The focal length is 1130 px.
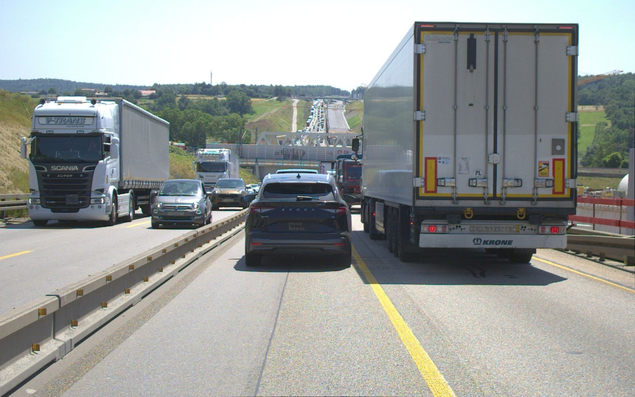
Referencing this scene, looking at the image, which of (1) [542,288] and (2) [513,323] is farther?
(1) [542,288]

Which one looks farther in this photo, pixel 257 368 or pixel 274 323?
pixel 274 323

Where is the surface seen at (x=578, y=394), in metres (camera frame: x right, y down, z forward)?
(1.88, 1.42, 8.07)

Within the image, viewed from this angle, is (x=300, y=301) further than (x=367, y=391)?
Yes

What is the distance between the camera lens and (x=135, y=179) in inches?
1488

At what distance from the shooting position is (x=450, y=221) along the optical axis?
1760cm

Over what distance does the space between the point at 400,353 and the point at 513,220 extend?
10.7 meters

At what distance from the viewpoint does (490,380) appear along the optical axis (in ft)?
28.2

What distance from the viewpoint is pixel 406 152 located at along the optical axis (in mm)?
20627

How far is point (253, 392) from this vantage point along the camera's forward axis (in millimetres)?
8007

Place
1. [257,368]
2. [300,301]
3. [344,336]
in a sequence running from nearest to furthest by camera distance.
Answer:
[257,368] < [344,336] < [300,301]

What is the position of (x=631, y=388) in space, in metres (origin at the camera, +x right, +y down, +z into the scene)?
(2.31, 1.40, 8.27)

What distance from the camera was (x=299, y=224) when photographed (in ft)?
60.1

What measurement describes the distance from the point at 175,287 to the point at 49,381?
23.4ft

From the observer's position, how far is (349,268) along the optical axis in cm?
1899

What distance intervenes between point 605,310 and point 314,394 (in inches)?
247

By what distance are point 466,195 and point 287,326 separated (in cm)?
653

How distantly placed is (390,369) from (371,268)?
9.99 metres

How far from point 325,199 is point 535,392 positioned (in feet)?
33.9

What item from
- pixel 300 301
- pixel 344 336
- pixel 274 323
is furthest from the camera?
pixel 300 301

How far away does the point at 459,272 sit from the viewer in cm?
1848

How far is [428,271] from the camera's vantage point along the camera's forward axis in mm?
18604

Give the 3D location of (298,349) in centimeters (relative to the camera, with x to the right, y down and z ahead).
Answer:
(-15, 136, 1003)
